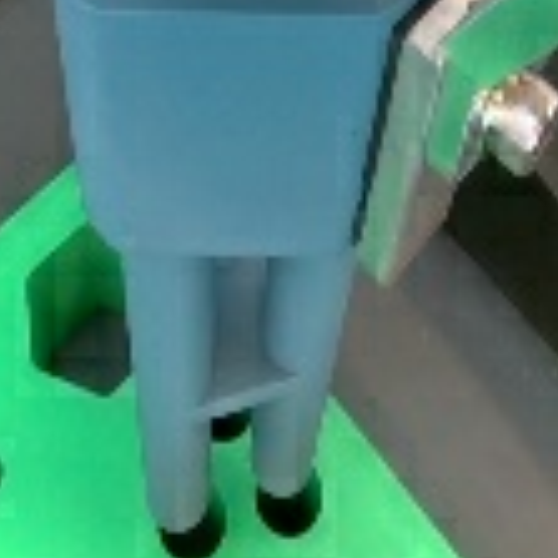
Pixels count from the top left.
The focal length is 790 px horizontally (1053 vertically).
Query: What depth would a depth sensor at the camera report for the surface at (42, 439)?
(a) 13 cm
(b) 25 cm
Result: b
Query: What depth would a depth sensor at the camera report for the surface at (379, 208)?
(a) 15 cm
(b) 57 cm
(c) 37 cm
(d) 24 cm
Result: a
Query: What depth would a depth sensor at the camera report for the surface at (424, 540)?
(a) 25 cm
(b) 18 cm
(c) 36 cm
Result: a
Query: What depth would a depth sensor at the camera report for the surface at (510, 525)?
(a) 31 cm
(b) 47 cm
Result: a
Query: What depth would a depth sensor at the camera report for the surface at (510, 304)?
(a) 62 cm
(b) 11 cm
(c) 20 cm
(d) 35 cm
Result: d
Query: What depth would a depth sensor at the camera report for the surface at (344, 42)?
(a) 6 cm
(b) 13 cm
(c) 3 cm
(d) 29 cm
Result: b
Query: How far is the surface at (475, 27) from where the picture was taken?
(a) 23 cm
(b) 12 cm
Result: b
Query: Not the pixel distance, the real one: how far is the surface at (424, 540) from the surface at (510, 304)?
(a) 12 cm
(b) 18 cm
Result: a
